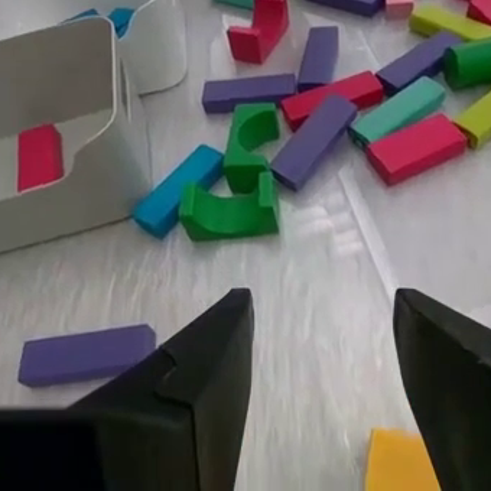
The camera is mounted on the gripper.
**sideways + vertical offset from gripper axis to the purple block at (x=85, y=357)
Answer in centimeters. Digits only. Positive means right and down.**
(-11.7, 10.5)

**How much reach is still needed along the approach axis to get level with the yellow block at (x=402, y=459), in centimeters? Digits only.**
6.9

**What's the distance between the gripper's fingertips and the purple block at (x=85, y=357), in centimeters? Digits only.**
20.4

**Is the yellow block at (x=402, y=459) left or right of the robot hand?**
right

